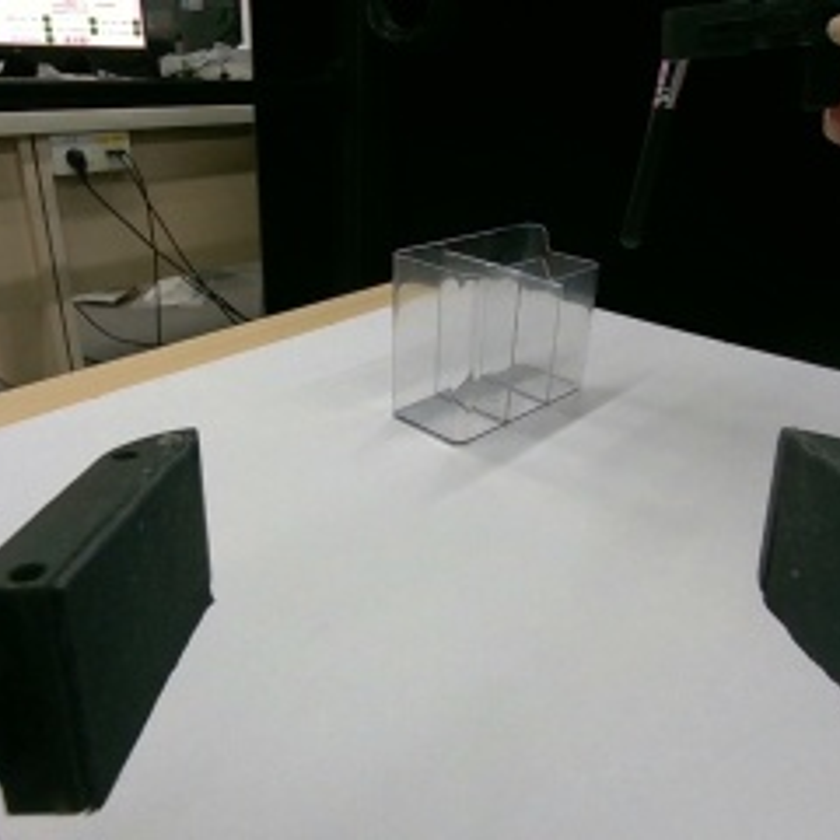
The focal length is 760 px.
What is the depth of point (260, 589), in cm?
31.7
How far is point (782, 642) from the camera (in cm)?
30.1
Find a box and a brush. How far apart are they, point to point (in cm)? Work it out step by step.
Box: at (491, 327), depth: about 42.1 cm
Brush: at (645, 166), depth: about 41.5 cm
Difference across the image: about 12.2 cm
Depth difference = 42.1 - 41.5 = 0.6 cm
Distance = sqrt(difference across the image^2 + depth difference^2) = sqrt(12.2^2 + 0.6^2) = 12.2 cm
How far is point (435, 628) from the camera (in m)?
0.300
